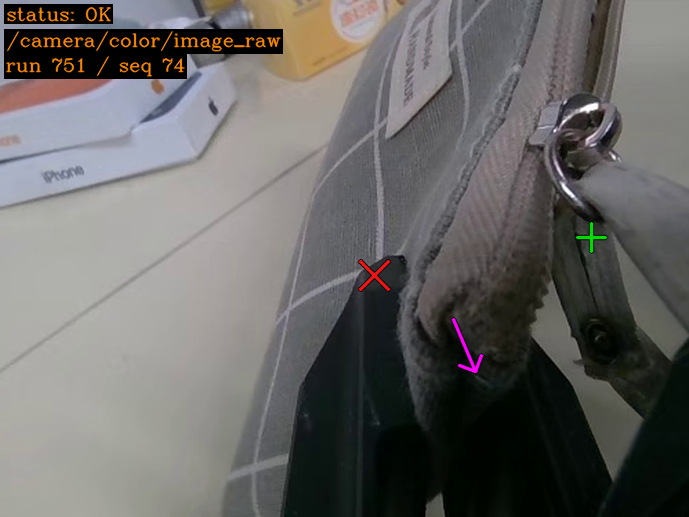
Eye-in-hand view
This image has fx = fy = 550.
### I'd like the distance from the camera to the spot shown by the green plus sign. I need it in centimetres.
about 7.3 centimetres

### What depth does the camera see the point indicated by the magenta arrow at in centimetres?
about 6.1 centimetres

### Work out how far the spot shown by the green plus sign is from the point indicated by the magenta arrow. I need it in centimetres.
about 2.7 centimetres

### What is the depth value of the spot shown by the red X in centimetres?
about 7.9 centimetres

